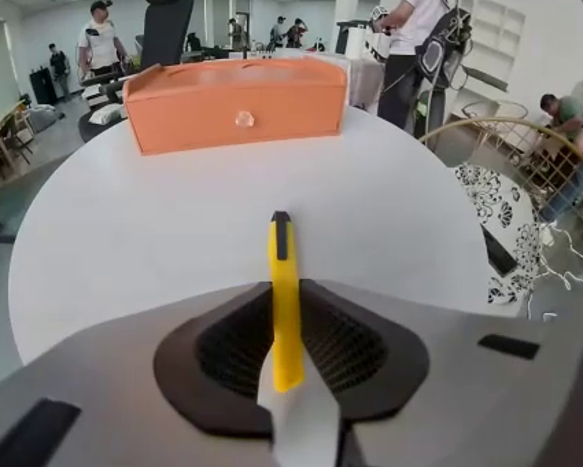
- knife pixel: (284, 294)
